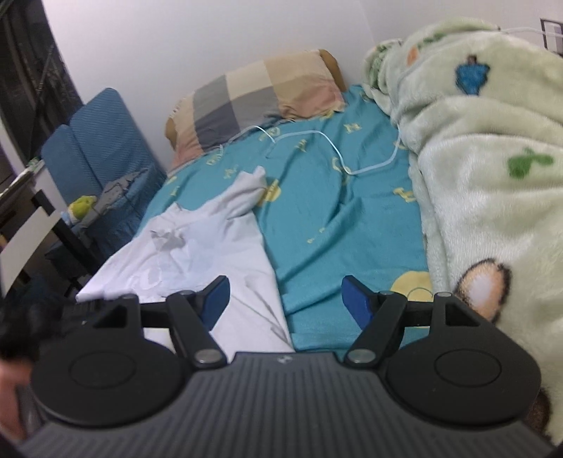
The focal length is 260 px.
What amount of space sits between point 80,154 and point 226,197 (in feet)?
4.097

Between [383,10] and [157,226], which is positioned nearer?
[157,226]

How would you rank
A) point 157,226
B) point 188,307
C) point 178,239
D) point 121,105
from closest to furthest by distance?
point 188,307 < point 178,239 < point 157,226 < point 121,105

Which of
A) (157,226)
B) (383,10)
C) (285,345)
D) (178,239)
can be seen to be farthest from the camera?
(383,10)

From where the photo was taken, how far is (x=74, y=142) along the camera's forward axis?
1.065 m

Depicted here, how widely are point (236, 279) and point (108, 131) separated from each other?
130.9cm

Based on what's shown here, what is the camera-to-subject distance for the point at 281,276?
329mm

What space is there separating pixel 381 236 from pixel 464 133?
0.185 metres

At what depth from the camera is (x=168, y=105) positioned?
1.149 meters

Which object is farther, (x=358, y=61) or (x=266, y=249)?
(x=358, y=61)

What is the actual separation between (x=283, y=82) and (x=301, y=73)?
0.263ft

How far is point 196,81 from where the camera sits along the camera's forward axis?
109.6cm

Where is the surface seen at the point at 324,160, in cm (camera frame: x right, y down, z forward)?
(8.5, -13.0, 57.1)

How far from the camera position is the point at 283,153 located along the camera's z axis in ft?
2.157

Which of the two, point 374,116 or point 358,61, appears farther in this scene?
point 358,61

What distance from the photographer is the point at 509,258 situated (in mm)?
112

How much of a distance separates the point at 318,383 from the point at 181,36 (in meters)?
1.382

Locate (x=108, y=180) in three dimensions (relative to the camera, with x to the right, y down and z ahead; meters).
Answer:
(-1.001, -0.214, 1.218)

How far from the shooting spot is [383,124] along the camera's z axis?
597mm

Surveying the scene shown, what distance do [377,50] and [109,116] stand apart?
1301 mm

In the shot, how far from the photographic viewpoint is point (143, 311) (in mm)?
77

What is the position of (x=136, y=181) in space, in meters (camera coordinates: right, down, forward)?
(-0.692, -0.171, 1.063)

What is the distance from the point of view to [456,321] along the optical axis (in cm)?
7.2
